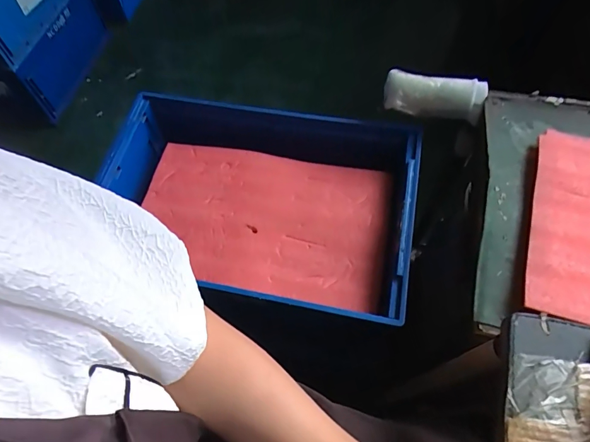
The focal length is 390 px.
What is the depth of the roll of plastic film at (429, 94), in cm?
63.4
